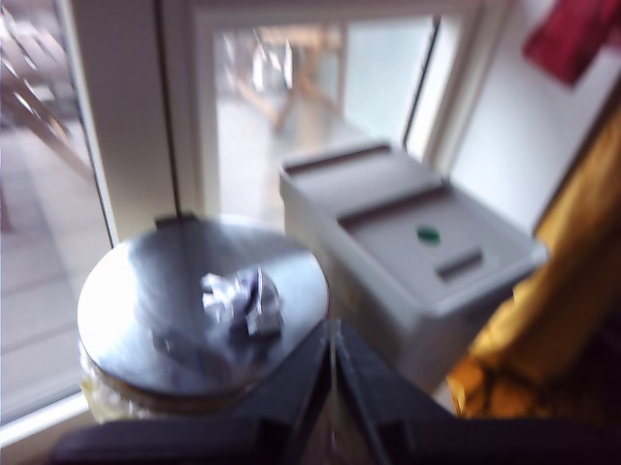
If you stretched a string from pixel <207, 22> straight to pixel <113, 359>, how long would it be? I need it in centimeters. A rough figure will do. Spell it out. Forty-six centimetres.
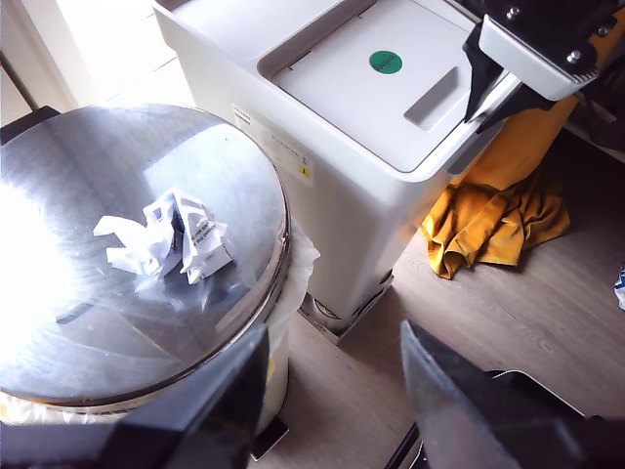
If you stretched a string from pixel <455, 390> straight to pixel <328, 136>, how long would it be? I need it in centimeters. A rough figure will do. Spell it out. Thirty-five centimetres.
